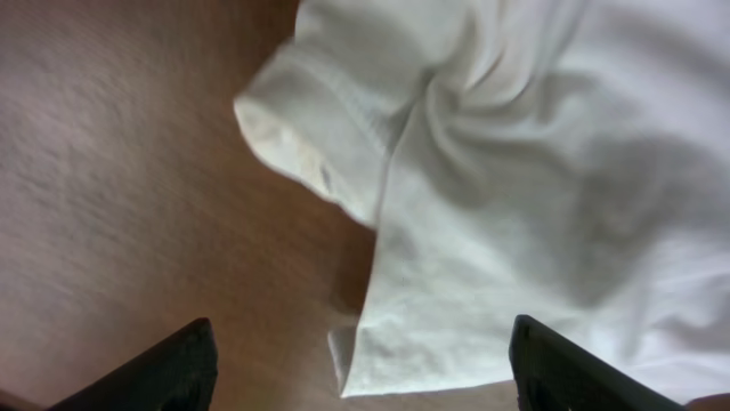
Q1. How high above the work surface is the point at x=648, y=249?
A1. 0.000 meters

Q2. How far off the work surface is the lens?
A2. 0.132 meters

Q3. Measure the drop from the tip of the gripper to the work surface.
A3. 0.062 meters

